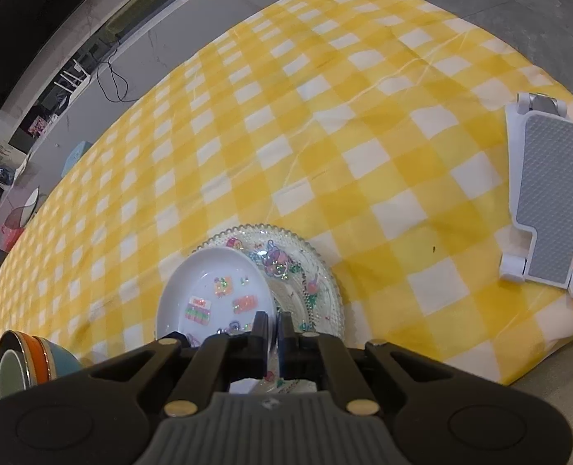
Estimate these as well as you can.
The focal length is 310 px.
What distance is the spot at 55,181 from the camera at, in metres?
Looks like 1.642 metres.

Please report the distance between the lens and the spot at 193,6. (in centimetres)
Looks like 120.2 centimetres.

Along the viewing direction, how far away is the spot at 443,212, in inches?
The depth is 7.2 inches.

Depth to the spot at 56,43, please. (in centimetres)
I'd estimate 117.1 centimetres.

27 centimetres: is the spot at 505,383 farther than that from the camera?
No

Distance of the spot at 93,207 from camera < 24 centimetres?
No

